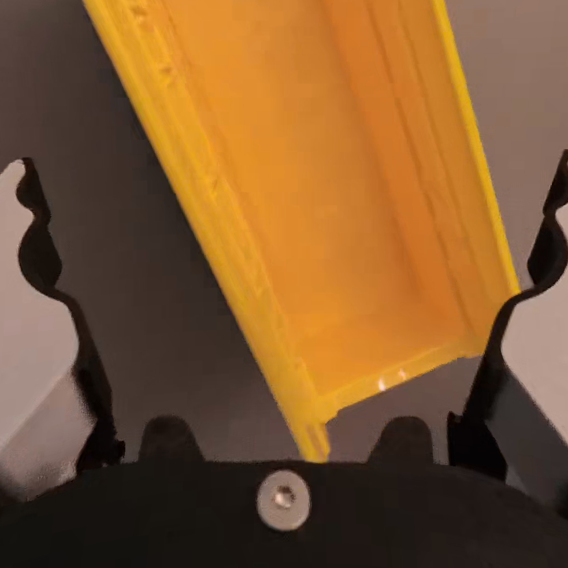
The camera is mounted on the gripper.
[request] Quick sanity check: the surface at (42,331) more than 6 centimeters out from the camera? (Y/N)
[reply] Y
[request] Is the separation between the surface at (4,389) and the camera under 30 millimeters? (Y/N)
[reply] N
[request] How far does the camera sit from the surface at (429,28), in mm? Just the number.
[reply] 147
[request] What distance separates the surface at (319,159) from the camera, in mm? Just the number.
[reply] 266
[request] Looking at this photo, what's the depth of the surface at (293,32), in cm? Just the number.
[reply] 23
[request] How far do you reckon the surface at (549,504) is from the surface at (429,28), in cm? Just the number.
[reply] 14
